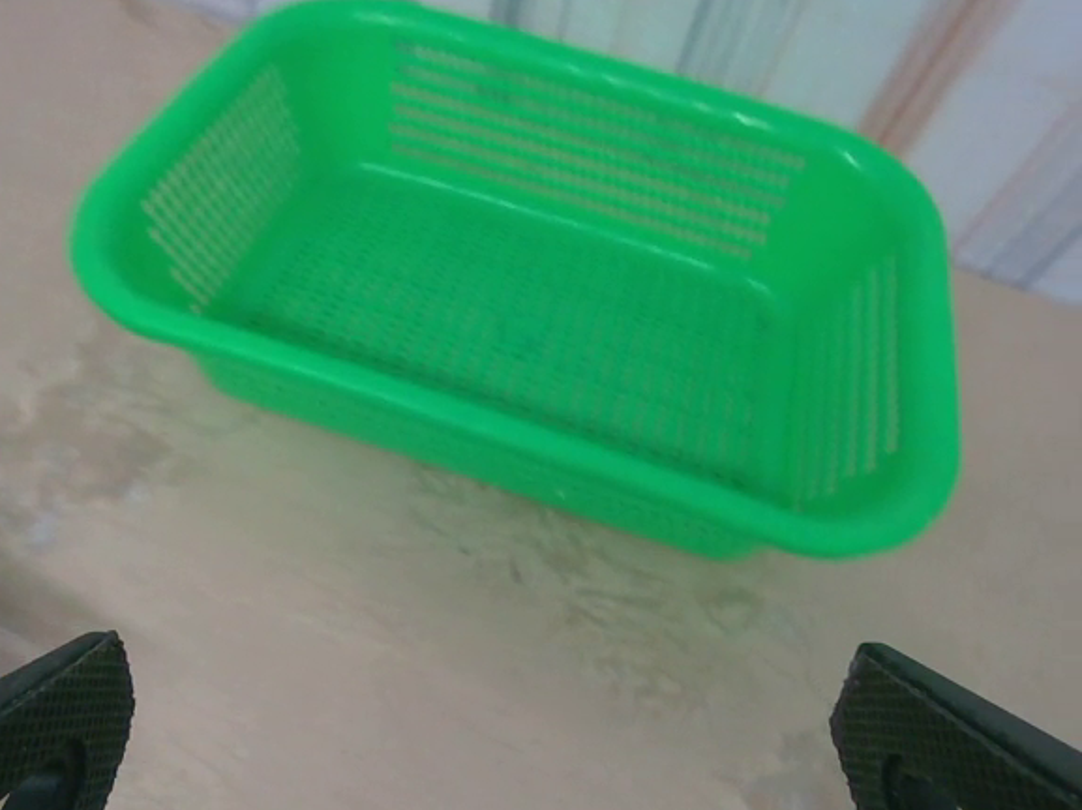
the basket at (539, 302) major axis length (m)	0.378
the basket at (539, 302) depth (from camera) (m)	0.433
